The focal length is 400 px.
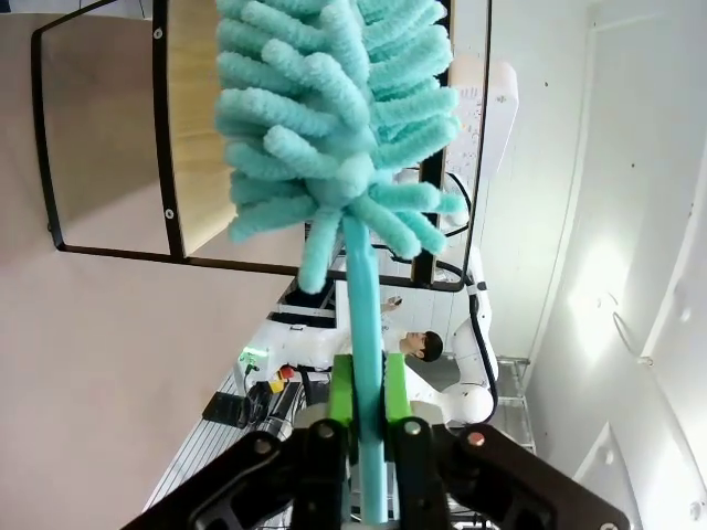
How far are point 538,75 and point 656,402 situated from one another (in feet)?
8.510

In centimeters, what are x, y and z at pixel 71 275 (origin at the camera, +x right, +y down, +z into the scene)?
(-27.6, 0.4, 32.0)

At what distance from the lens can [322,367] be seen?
41.09 inches

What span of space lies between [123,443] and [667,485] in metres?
2.256

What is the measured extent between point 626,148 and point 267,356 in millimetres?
2692

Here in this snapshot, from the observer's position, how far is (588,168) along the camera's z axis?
2.833m

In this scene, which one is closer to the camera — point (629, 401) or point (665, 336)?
point (665, 336)

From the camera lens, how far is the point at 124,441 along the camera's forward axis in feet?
1.306

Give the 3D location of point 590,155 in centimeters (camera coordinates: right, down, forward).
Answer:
(195.7, -96.0, 279.7)

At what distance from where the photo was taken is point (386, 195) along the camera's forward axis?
4.17 inches

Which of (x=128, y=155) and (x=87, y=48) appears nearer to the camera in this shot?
(x=87, y=48)

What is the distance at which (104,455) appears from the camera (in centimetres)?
36.1

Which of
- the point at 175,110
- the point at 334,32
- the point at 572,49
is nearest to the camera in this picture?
the point at 334,32

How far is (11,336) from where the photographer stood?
248 mm

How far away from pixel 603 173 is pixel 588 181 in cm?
26.9

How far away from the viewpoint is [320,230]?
10.7cm

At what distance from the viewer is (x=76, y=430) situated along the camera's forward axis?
0.323m

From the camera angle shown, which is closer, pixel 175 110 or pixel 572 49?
pixel 175 110

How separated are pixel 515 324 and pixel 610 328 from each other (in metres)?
1.285

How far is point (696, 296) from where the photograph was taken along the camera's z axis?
4.750 feet

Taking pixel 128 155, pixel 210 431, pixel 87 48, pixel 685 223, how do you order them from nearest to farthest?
pixel 87 48
pixel 128 155
pixel 210 431
pixel 685 223

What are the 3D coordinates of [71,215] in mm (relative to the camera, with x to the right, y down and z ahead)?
(-271, -53, 313)

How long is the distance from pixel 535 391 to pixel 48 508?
12.678ft
